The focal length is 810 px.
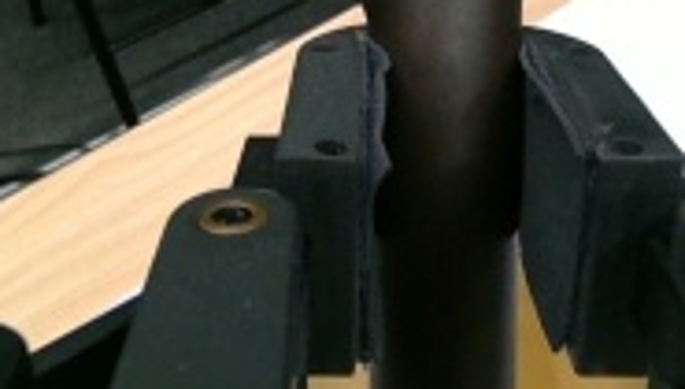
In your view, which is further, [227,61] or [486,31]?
[227,61]

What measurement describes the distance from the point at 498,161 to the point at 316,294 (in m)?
0.031

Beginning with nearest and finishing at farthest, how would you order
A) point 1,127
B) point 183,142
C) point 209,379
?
1. point 209,379
2. point 183,142
3. point 1,127

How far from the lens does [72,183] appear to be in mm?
389

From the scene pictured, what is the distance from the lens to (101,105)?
131.7 cm

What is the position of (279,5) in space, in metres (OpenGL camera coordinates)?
(-0.112, 0.340, -1.424)

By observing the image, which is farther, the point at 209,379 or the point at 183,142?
the point at 183,142

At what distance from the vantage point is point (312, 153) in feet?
0.259

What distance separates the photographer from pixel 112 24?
4.630ft

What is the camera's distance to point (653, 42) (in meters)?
0.391

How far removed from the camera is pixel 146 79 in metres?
1.324

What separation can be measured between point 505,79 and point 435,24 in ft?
0.037

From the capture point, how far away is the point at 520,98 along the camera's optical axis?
0.330 feet

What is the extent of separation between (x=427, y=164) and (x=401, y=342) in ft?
0.074

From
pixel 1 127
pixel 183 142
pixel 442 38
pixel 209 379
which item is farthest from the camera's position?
pixel 1 127

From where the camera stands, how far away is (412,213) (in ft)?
0.327

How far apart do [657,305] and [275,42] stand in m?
1.322

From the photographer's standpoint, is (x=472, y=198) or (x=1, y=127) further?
(x=1, y=127)

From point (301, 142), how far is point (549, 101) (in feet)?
0.095

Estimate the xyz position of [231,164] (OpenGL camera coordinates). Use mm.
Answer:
(-52, 15, -389)

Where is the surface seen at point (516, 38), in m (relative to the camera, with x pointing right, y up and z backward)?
(0.022, 0.020, -0.099)

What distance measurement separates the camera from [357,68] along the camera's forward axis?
95 mm
